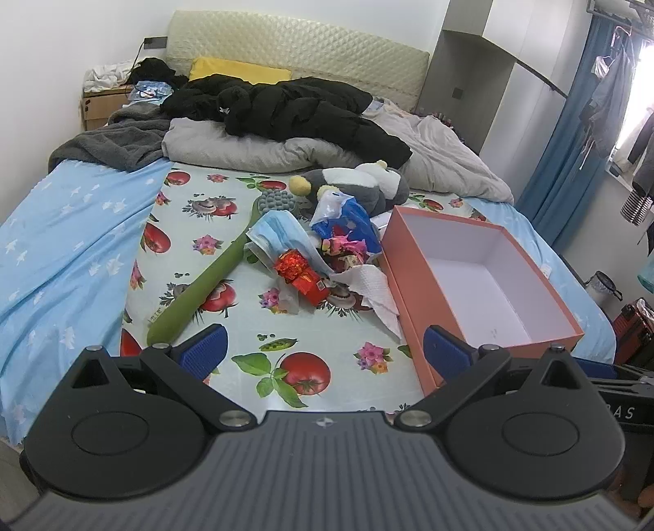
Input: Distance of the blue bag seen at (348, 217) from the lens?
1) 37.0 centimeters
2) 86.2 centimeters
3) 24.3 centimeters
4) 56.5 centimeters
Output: 4)
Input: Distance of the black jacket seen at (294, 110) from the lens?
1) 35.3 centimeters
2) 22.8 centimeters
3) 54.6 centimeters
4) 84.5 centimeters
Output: 4)
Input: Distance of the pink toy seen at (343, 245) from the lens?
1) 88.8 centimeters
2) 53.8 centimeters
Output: 2)
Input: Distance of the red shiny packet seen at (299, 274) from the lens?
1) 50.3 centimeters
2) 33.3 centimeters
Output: 1)
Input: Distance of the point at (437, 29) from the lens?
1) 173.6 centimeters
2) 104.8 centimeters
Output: 1)
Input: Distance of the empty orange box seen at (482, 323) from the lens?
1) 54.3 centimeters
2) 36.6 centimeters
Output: 1)
